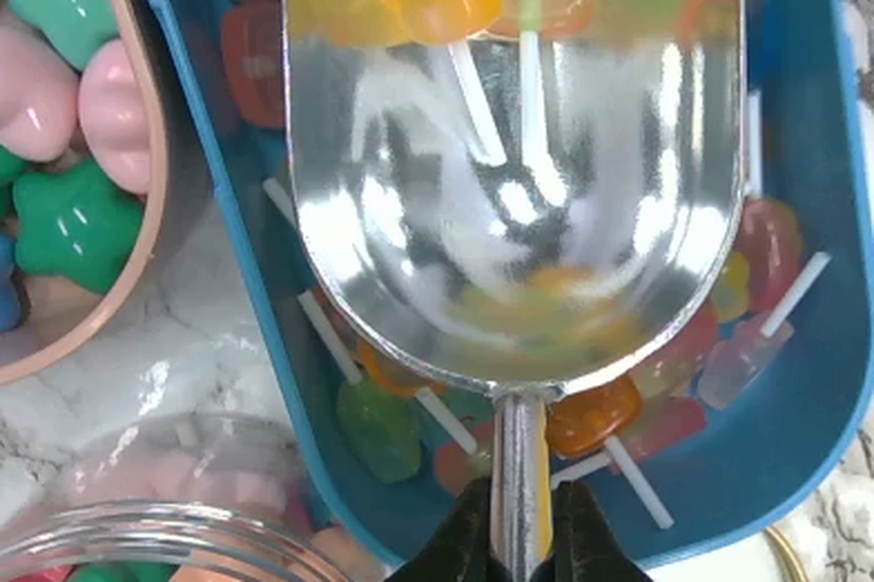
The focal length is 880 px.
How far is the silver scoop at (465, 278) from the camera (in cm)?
11.4
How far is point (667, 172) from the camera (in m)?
0.113
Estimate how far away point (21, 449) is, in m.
0.175
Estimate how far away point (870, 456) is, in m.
0.212
